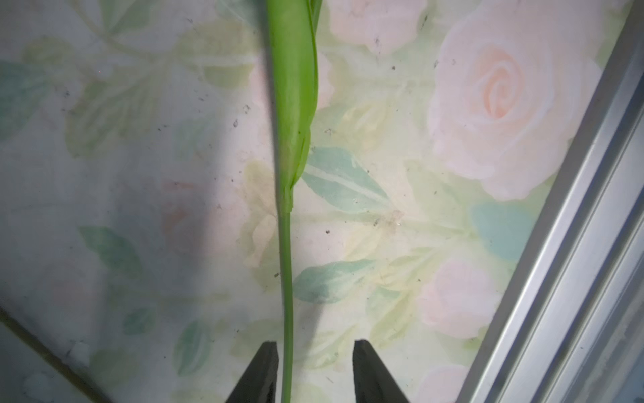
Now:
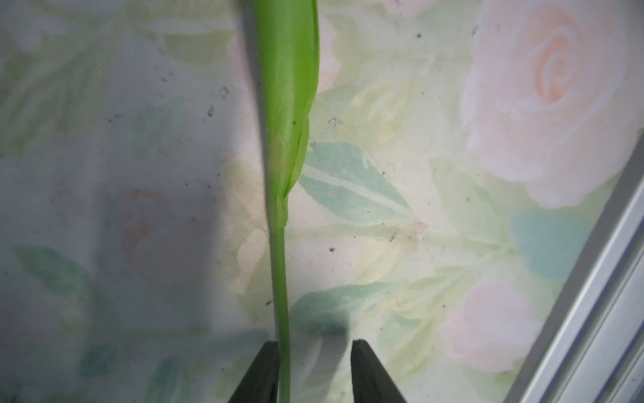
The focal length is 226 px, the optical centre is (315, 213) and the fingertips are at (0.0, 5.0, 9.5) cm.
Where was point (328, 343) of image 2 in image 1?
[324, 309]
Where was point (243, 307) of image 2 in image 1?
[256, 278]
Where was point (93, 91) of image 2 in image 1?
[148, 108]
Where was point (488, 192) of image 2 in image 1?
[451, 187]
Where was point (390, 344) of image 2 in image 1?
[375, 312]
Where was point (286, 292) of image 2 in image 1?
[291, 266]
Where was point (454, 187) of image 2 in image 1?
[424, 183]
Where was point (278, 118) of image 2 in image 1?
[287, 128]
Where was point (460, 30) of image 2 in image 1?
[425, 64]
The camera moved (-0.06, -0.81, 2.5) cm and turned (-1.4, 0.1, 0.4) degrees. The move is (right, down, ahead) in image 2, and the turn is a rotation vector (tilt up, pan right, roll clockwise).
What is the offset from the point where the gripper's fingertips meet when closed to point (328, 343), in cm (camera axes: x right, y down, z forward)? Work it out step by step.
Same point in image 1: (324, 309)
Lens distortion: small
Corrected for the turn = (324, 309) rotated by (1.4, -0.1, -0.4) degrees = (324, 302)
Disparity in y = 302 - 343 = -41 px
Pixels from centre = 302 - 213 = 89 px
Depth = (focal length * move down - pixels from centre * move ahead) / disparity = (226 * (-0.81) - 89 * 2.5) / (-41) = (-183.06 - 222.5) / (-41) = -405.56 / (-41) = 9.9 cm
Right of the camera ≈ 0.6 cm
Down from the camera ≈ 5.3 cm
From the fingertips = (right, down, depth) - fingertips = (0.6, 5.3, 9.9) - (0.0, 5.0, 9.5) = (0.6, 0.3, 0.4) cm
Is that point where the fingertips would close? yes
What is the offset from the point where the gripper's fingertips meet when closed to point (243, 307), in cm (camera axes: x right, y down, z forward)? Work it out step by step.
Same point in image 1: (256, 278)
Lens distortion: small
Corrected for the turn = (256, 278) rotated by (1.4, -0.1, -0.4) degrees = (256, 272)
Disparity in y = 272 - 307 = -35 px
Pixels from centre = 272 - 213 = 59 px
Depth = (focal length * move down - pixels from centre * move ahead) / disparity = (226 * (-0.81) - 59 * 2.5) / (-35) = (-183.06 - 147.5) / (-35) = -330.56 / (-35) = 9.4 cm
Right of the camera ≈ -3.0 cm
Down from the camera ≈ 3.6 cm
From the fingertips = (right, down, depth) - fingertips = (-3.0, 3.6, 9.4) - (0.0, 5.0, 9.5) = (-3.0, -1.4, -0.1) cm
Is that point where the fingertips would close? maybe
